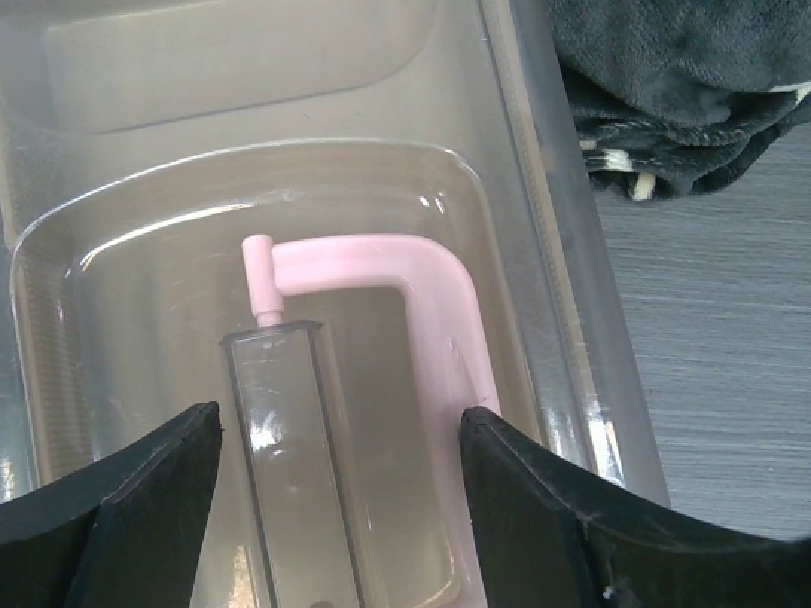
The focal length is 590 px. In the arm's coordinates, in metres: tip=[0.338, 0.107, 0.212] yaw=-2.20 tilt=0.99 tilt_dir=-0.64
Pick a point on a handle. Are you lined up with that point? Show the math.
Handle: pixel (436, 357)
Spot straight below the gripper: (337, 418)
Offset right in the image: about 0.024 m
Offset up in the image: about 0.015 m
Image right, in the arm's axes = (cos(yaw), sin(yaw)) = (cos(-2.20), sin(-2.20)) = (-0.589, -0.808)
Image up, in the arm's axes = (-sin(yaw), cos(yaw)) = (0.808, -0.589)
Move = offset right * image right + offset up * image up = 0.024 * (-0.589, -0.808) + 0.015 * (0.808, -0.589) = (-0.002, -0.028) m
Goal = tip + move = (0.338, 0.107) + (-0.002, -0.028) = (0.336, 0.079) m
Distance to move = sqrt((-0.002)^2 + (-0.028)^2) = 0.028 m
Lined up (within 0.02 m)? 0.028 >= 0.02, so no
